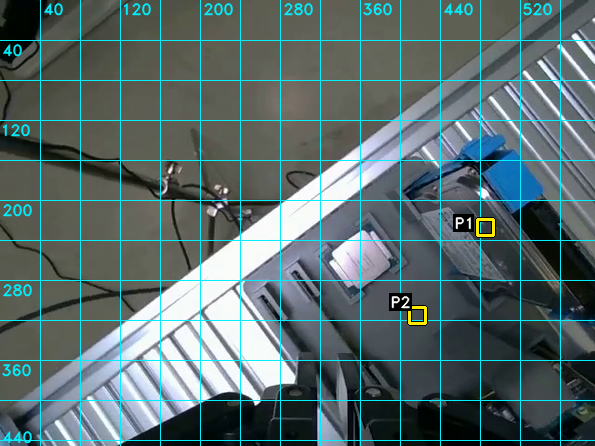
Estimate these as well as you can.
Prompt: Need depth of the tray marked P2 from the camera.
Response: Roughly 330 mm from the viewpoint.

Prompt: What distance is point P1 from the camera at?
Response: 212 mm.

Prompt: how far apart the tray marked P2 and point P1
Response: Estimated: 143 mm.

